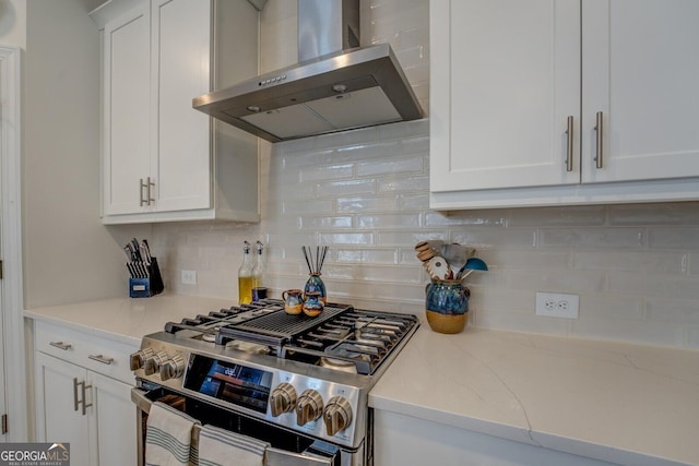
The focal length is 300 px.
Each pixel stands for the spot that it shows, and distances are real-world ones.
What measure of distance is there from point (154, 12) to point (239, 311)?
1.63 metres

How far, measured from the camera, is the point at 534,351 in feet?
3.21

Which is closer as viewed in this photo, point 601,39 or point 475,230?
point 601,39

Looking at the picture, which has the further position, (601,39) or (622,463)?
(601,39)

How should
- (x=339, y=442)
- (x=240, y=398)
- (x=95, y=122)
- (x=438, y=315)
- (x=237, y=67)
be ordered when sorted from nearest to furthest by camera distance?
(x=339, y=442) → (x=240, y=398) → (x=438, y=315) → (x=237, y=67) → (x=95, y=122)

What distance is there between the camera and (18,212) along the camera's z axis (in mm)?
1565

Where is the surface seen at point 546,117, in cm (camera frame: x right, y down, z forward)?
(57, -33, 87)

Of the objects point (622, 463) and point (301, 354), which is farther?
point (301, 354)

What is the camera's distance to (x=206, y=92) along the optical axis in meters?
1.44

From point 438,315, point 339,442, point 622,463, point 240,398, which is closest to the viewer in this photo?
point 622,463

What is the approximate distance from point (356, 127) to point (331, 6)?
1.59 ft

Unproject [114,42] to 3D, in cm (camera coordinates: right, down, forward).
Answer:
(-139, -113, 179)

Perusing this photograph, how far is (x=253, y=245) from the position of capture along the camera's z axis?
67.2 inches

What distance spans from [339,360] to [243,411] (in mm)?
296

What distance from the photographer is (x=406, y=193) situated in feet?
4.47

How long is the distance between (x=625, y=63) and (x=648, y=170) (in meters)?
0.29

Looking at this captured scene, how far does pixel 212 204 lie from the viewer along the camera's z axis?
1.44m

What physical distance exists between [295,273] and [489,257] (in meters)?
0.96

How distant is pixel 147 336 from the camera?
1.06m

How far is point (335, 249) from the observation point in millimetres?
1519

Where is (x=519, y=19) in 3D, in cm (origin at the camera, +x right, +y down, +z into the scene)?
(51, -64, 90)

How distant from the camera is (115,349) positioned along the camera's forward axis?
3.98ft

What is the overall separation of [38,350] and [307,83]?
191 cm
